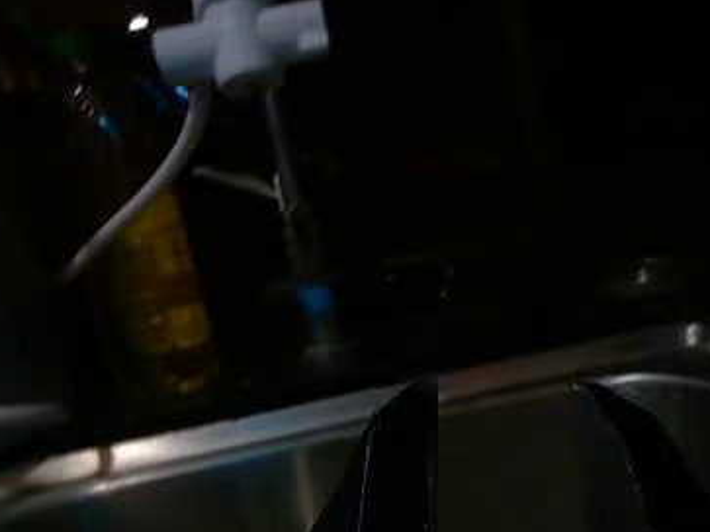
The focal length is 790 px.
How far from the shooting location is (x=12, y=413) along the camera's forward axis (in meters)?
0.514

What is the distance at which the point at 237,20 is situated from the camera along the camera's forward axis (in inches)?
14.98

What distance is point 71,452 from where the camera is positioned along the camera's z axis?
0.555 m

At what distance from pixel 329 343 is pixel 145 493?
0.161m

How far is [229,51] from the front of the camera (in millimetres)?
380

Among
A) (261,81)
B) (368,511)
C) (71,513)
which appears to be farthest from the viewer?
(71,513)

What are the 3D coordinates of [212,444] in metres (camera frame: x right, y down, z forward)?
(-0.096, 0.122, 0.545)

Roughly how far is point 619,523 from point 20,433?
1.734 ft

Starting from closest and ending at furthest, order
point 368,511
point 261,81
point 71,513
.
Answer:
point 368,511
point 261,81
point 71,513

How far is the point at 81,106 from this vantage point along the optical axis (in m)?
0.559

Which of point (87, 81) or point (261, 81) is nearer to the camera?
point (261, 81)

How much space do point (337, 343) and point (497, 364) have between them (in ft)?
0.396

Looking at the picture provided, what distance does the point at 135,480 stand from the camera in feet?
1.769

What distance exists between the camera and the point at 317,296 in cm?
53.0

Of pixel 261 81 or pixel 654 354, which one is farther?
pixel 654 354

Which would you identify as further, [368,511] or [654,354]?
[654,354]

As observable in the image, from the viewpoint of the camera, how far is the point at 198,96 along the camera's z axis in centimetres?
43.5

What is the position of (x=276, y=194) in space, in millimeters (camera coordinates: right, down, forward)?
(-55, -51, 576)

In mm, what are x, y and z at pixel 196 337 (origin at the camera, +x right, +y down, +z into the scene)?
(-117, 53, 602)

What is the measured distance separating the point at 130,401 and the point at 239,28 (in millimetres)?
317

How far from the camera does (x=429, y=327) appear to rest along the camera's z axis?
1.983ft

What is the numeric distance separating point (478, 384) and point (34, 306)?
0.306 metres

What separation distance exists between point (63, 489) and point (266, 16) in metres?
0.346
